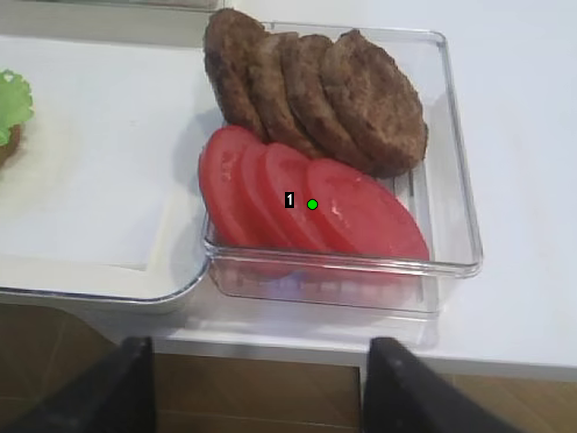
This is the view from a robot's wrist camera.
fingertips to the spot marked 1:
0.167 m
